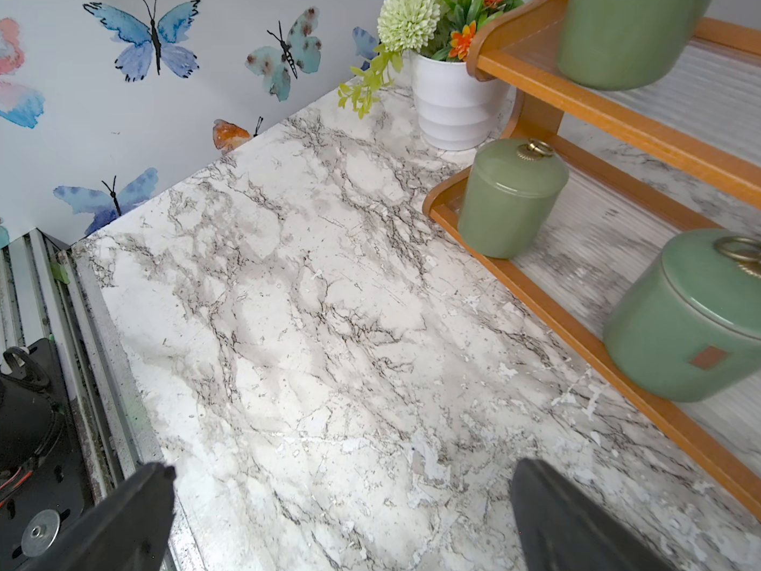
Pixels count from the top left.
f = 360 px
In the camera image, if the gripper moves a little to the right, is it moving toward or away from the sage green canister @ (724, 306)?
toward
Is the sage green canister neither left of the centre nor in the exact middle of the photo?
yes
